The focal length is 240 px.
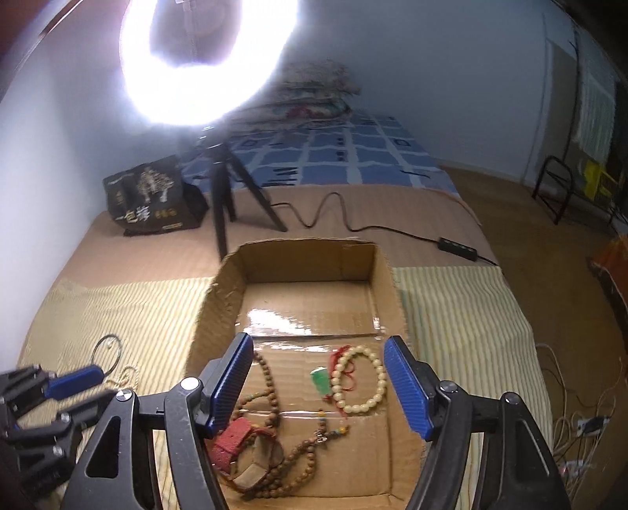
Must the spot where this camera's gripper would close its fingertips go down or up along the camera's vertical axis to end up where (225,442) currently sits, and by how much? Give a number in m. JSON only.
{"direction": "down", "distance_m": 0.079}

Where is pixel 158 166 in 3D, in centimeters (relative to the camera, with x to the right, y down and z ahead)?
(-27.7, -18.7, 33.1)

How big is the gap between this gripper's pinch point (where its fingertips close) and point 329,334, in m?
0.121

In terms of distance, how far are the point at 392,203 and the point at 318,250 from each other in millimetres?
242

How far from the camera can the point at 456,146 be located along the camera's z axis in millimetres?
1289

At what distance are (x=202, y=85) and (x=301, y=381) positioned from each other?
1.094ft

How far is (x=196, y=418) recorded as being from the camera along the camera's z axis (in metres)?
0.061

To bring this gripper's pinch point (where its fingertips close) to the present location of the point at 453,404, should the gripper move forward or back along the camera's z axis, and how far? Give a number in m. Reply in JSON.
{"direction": "back", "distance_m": 0.067}

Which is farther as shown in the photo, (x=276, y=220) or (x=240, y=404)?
(x=276, y=220)

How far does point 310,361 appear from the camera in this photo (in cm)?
22.9

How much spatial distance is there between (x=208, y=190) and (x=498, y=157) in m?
1.869

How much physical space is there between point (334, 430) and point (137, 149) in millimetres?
988

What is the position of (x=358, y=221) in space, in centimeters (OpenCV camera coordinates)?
(7.2, -8.7, 39.5)

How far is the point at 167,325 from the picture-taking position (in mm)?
270

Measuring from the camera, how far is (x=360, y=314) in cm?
26.1

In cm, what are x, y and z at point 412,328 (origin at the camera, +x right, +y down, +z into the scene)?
(10.8, 6.1, 24.9)

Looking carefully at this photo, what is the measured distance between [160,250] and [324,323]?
33.8cm

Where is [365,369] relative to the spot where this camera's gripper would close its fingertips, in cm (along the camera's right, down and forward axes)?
(4.7, 5.8, 9.0)

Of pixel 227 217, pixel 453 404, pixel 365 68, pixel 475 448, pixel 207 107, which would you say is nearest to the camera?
pixel 453 404

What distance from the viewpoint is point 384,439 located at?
168mm

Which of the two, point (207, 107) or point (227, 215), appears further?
point (227, 215)

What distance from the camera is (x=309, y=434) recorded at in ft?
0.584

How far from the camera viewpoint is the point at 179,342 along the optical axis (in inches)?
9.97

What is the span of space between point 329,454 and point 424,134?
1690 mm

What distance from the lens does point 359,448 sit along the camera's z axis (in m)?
0.166

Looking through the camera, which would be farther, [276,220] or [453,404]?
[276,220]

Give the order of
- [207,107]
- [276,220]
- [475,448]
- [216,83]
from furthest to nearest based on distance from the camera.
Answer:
[276,220]
[207,107]
[216,83]
[475,448]
